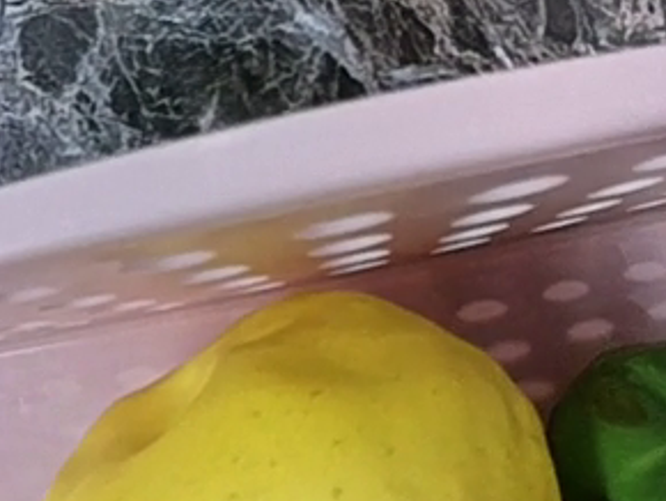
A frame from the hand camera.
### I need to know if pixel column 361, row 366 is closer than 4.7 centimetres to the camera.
No.

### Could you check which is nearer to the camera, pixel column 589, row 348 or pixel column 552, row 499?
Pixel column 552, row 499.

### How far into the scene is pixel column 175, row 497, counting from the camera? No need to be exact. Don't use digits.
Seven centimetres.

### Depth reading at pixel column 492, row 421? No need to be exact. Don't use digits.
Eight centimetres.

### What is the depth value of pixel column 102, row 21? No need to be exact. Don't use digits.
Fourteen centimetres.

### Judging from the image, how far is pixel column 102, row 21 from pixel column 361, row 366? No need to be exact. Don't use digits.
Nine centimetres.

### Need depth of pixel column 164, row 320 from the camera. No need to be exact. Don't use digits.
Thirteen centimetres.

